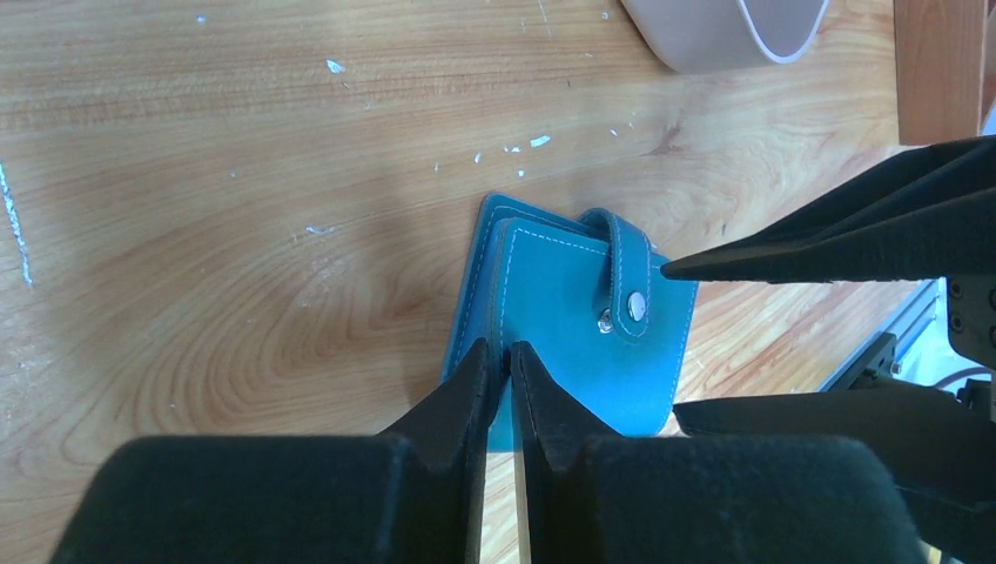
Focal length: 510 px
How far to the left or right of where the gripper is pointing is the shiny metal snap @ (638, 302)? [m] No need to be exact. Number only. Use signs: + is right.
+0.04

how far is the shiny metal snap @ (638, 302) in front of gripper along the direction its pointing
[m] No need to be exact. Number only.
0.02

